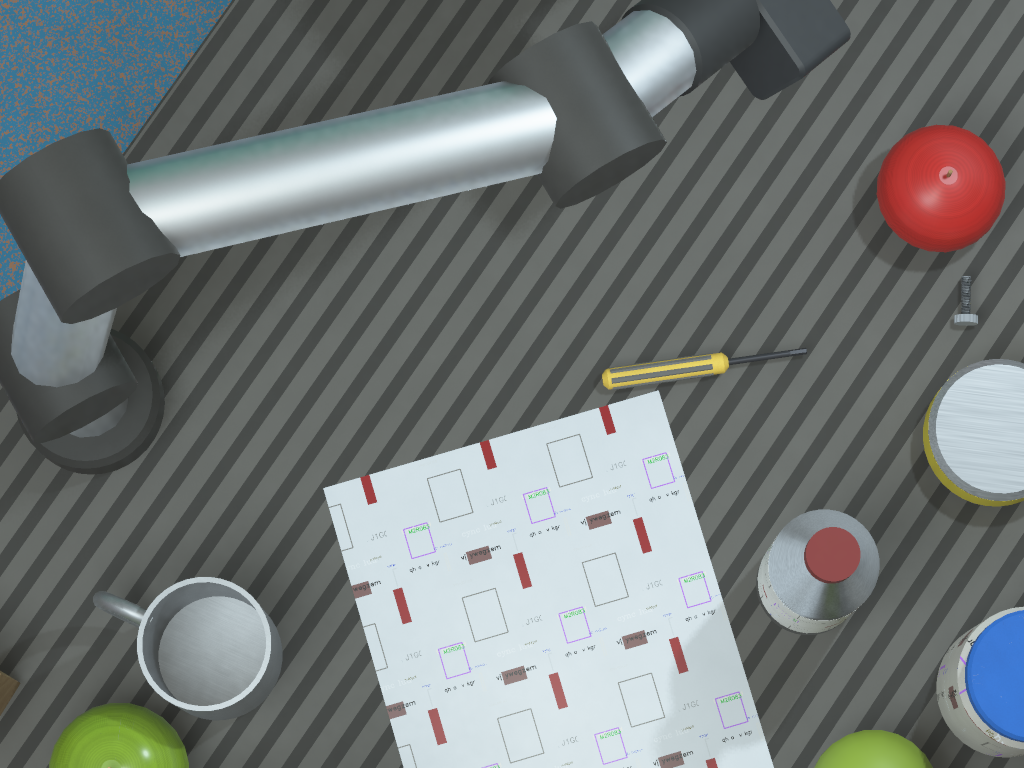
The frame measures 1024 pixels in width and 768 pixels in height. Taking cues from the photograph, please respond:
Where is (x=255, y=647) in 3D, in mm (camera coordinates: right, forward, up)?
(-152, 1963, -156)

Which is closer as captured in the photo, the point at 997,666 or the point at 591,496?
the point at 997,666

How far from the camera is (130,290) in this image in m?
1.613

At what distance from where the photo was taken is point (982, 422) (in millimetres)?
1952

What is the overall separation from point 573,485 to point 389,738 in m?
0.186

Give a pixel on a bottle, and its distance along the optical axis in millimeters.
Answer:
[817, 572], 1808 millimeters

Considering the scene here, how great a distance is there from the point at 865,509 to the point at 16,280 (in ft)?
3.392

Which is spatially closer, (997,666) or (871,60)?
(997,666)

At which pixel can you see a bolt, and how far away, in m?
(966,305), 1.989 m

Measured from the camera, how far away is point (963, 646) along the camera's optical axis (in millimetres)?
1867

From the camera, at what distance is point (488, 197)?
79.12 inches

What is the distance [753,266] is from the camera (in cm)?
200.2

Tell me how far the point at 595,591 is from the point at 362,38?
36.8cm

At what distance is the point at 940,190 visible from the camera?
1939 millimetres

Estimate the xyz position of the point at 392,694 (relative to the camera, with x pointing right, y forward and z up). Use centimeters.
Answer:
(-7.1, 196.2, -18.4)

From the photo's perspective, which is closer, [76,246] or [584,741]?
[76,246]

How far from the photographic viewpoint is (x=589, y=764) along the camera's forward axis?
1.955 metres

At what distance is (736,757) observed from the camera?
195.5 centimetres

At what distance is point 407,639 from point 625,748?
145 millimetres
